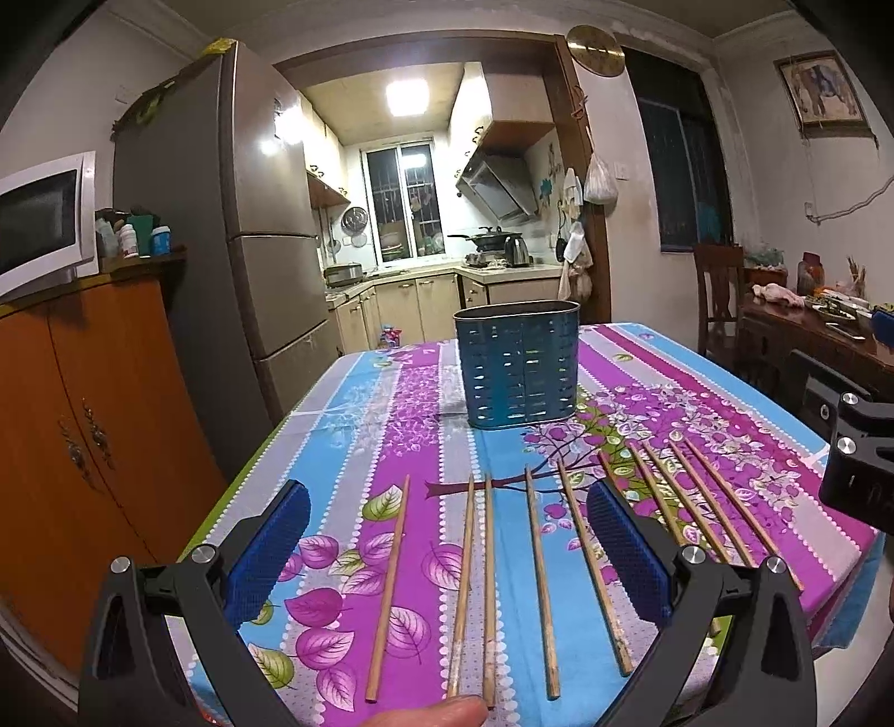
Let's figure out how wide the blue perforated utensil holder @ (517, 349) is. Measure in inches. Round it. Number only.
6
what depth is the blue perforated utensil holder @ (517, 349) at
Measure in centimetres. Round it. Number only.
39
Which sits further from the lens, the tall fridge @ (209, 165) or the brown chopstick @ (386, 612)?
tall fridge
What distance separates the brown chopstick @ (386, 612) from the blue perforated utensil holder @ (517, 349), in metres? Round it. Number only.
0.30
